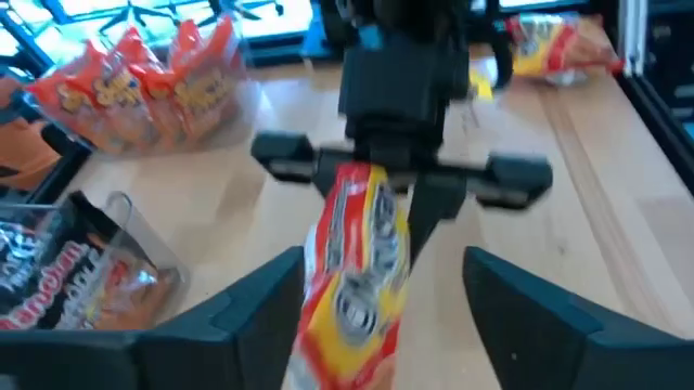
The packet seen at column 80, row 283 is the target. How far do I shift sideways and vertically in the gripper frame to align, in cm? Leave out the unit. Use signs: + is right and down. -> [-21.9, 9.8]
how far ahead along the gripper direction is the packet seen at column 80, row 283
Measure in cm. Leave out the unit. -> 13.3
